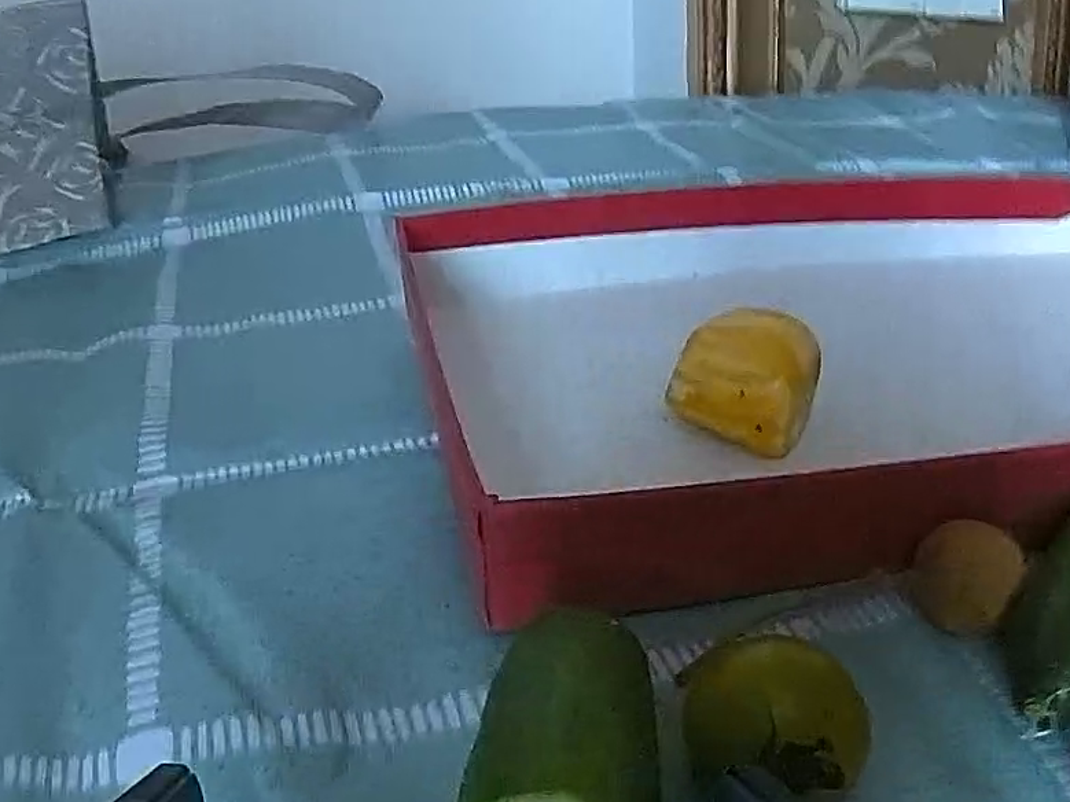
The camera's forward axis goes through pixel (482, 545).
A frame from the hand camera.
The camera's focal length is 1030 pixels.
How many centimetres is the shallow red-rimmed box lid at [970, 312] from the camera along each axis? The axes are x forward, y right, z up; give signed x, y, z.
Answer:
(34.7, 19.1, 8.5)
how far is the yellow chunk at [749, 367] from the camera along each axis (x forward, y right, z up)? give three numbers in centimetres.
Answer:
(27.0, 7.8, 4.6)
